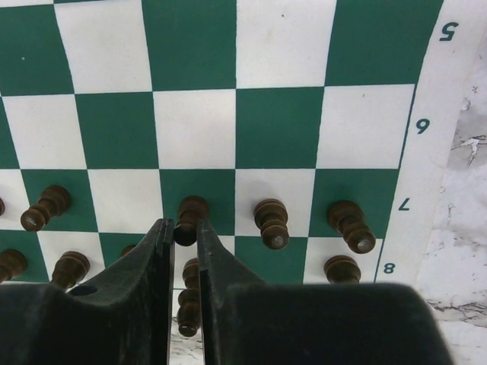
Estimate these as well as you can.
Operator: need to line the fingers up with the green-and-white checked board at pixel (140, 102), which way, left or right?
Robot: left
Operator: How much reach is still needed along the approach axis to get level with the green-and-white checked board, in m? Roughly is fine.
Robot: 0.04
